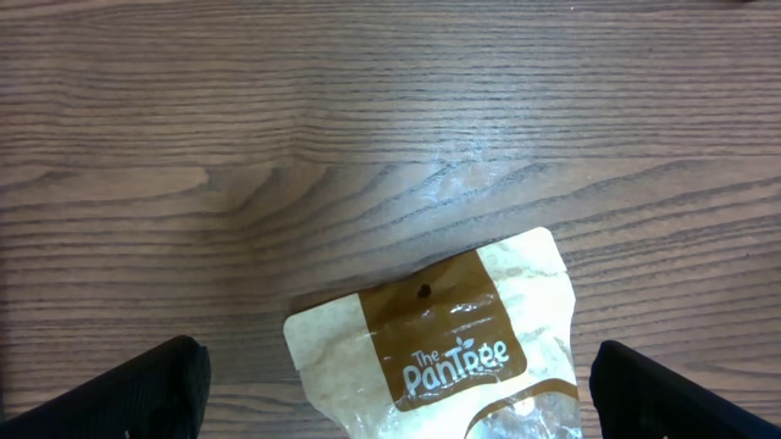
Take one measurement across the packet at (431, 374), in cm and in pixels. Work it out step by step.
True span ≈ 14.0 cm
Edge pixels: (321, 411), (569, 329)
Span in the image = √((569 − 321)² + (411 − 329)²) = 261 px
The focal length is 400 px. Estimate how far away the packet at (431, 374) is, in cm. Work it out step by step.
Depth = focal length × true span / span in the image = 400 × 14.0 / 261 = 21.5 cm
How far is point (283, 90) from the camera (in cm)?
21.3
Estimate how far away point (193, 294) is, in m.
0.219
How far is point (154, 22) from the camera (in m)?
0.209
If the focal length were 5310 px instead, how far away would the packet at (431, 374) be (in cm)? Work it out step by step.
Depth = focal length × true span / span in the image = 5310 × 14.0 / 261 = 284.8 cm
